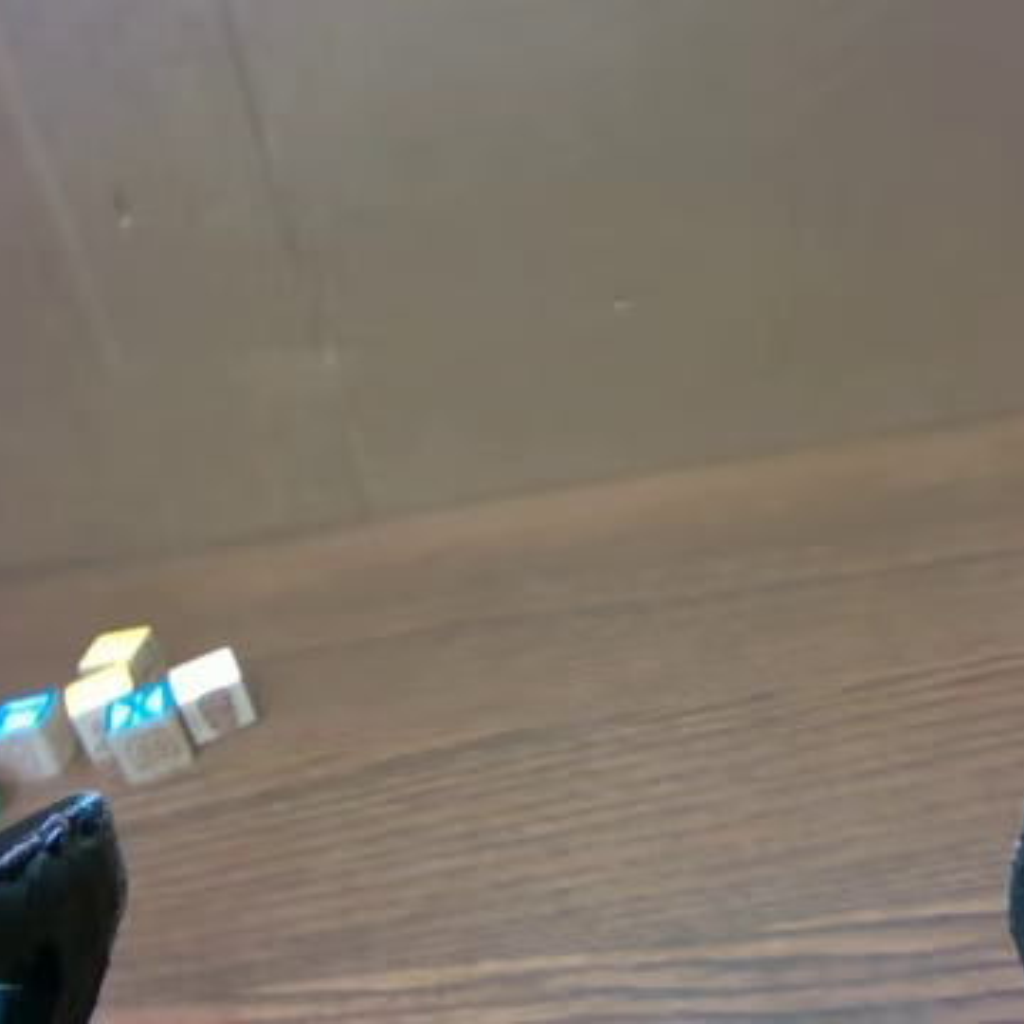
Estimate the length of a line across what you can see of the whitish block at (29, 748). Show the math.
Actual size ≈ 3.8 cm
Endpoints: (14, 701), (39, 777)
Size in pixels = √((39 − 14)² + (777 − 701)²) = 80 px
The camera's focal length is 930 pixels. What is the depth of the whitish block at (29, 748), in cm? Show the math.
Depth = focal length × actual size ÷ size in pixels = 930 × 3.8 ÷ 80 = 44.2 cm
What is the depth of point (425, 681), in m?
0.461
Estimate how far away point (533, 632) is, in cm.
48.3
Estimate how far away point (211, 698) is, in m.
0.437
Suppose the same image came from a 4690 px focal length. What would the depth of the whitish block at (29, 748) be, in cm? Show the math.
Depth = focal length × actual size ÷ size in pixels = 4690 × 3.8 ÷ 80 = 222.8 cm
